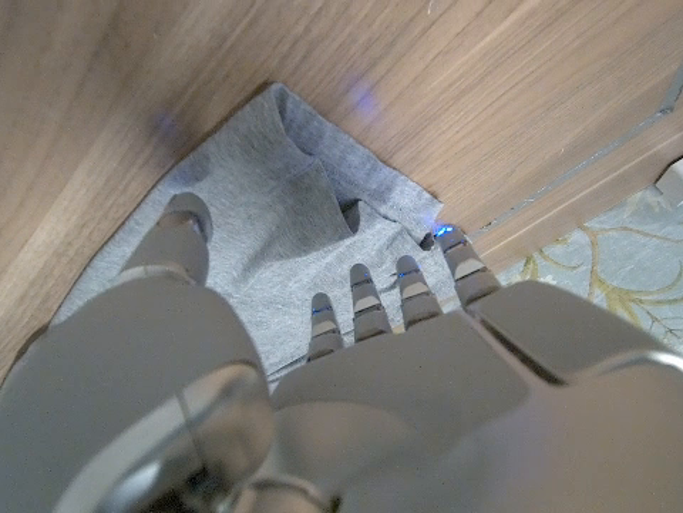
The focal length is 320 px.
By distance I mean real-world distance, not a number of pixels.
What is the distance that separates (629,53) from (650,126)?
0.531 ft

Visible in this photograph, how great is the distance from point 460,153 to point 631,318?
0.476m

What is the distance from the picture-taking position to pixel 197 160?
153 mm

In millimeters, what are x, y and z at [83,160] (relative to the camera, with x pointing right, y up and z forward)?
(-109, 37, 133)

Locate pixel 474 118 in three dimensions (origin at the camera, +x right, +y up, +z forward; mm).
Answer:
(88, 83, 211)

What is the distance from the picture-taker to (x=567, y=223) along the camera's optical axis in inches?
19.83

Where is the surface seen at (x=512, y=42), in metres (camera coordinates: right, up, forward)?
(0.092, 0.106, 0.173)

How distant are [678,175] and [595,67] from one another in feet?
1.282

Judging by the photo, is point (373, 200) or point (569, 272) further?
point (569, 272)

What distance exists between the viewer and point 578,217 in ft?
1.653

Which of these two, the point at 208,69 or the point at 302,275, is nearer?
the point at 208,69

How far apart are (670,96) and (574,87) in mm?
156

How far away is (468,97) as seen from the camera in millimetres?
194

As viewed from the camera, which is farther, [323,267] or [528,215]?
[528,215]

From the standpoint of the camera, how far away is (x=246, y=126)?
14.9 centimetres

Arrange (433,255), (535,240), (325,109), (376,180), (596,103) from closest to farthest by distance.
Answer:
(325,109), (376,180), (596,103), (433,255), (535,240)

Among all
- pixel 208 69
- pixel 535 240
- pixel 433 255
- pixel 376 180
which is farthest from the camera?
pixel 535 240

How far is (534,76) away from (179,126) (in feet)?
0.680

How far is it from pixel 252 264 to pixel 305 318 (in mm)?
148

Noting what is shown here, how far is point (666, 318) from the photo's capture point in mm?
475

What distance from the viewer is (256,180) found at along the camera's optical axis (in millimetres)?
179

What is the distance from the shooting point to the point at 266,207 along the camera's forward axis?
0.199m

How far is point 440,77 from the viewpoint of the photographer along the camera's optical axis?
6.81 inches
